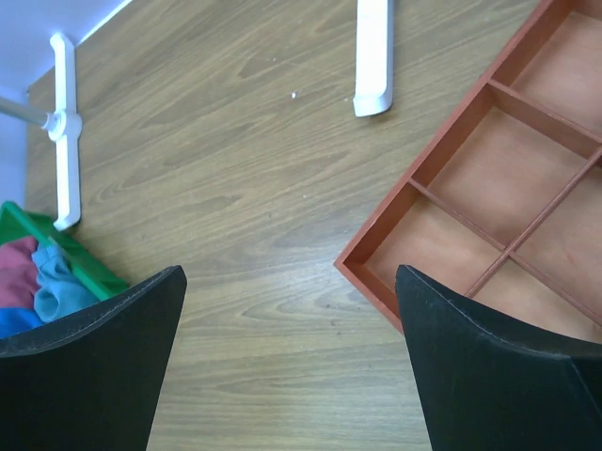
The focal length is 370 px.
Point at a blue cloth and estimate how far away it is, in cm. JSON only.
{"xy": [61, 296], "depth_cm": 44.2}
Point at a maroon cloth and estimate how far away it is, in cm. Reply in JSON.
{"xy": [20, 286], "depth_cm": 47.7}
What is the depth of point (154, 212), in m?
0.497
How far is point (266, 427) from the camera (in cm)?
36.6
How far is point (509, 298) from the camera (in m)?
0.268
